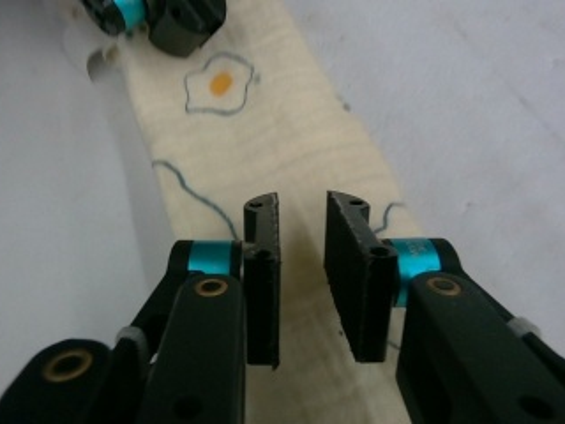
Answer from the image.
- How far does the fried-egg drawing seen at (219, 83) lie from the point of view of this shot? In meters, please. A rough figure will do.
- 0.16 m
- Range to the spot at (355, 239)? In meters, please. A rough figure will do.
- 0.08 m
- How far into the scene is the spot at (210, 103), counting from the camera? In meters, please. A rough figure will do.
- 0.15 m
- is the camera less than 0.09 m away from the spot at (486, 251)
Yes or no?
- no
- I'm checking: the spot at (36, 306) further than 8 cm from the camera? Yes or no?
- yes
